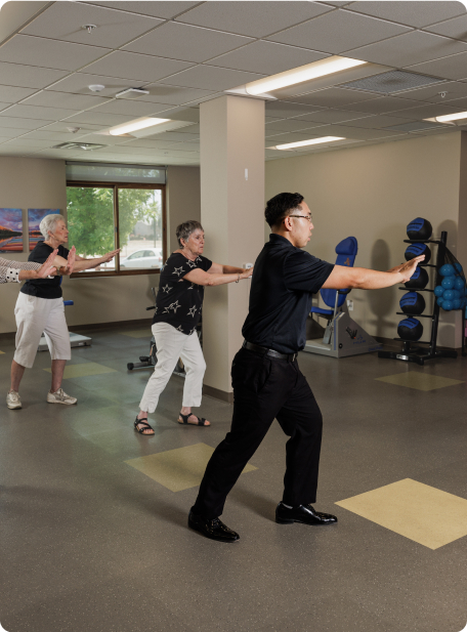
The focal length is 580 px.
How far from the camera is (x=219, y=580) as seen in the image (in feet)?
8.11

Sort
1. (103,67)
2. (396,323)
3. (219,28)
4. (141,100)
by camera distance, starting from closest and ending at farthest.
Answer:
1. (219,28)
2. (103,67)
3. (141,100)
4. (396,323)

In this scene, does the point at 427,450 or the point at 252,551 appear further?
the point at 427,450

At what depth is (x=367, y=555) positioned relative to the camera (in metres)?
2.66

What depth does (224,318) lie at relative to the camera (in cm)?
520

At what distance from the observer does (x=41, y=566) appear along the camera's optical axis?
257 centimetres

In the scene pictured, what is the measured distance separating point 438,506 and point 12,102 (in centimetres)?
475

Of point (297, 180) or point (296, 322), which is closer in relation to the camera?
point (296, 322)

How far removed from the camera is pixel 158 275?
401 inches

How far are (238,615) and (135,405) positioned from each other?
3.11m

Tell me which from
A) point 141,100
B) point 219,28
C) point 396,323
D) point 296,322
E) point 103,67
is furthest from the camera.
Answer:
point 396,323

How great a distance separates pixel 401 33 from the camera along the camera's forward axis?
3.55 metres

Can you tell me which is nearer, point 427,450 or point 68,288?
point 427,450

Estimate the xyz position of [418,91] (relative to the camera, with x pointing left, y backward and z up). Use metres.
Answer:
(-1.59, -5.01, 1.93)

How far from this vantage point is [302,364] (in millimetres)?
6855

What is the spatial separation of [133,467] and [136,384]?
87.5 inches

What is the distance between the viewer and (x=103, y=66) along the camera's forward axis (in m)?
4.13

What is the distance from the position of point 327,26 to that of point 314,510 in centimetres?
273

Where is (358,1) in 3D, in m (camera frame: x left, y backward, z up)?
(-0.66, -3.04, 1.64)

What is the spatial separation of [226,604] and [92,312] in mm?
7657

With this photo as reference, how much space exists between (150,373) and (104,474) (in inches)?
111

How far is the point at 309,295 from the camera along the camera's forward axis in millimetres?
2662

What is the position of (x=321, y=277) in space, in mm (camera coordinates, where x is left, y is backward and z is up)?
(-374, -2490, 166)
